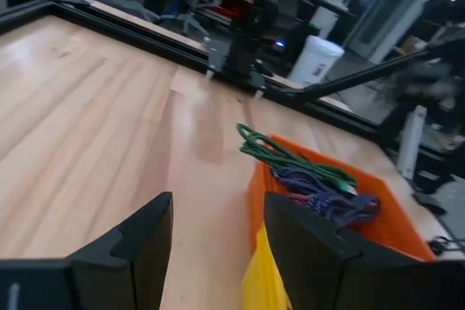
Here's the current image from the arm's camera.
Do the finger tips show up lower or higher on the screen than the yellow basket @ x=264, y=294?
higher
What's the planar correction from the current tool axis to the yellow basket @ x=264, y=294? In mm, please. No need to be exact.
right: 33 millimetres, down: 85 millimetres
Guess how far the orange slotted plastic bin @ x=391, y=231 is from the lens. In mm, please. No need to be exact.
275 millimetres
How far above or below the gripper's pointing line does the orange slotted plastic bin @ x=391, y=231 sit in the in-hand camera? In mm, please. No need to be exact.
down: 108 millimetres
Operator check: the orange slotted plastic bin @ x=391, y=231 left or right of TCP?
right
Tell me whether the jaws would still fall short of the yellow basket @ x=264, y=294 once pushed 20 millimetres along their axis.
yes
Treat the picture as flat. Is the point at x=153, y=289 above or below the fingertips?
below
